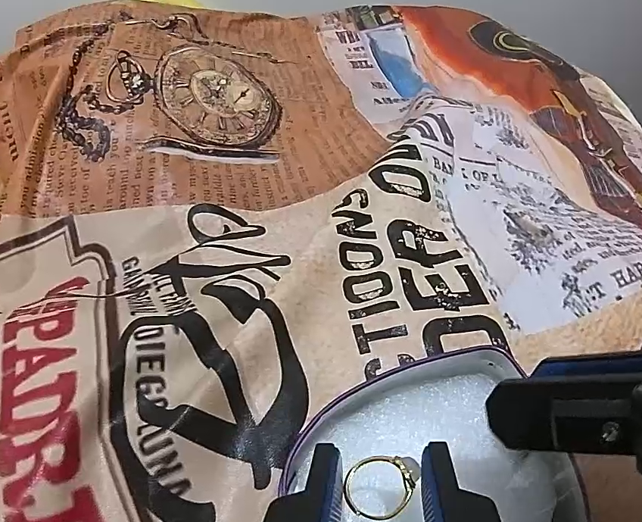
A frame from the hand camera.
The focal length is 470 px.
> how much farther is pixel (453,198) compared to pixel (367,514)
I need it in m.
0.169 metres
> Estimate depth: pixel (251,46). I need it in m.
0.509 metres
> Depth estimate for pixel (484,296), please. I need it in m.
0.216 metres
> What's the camera depth reading for pixel (478,250)? I need it in m.
0.242 metres
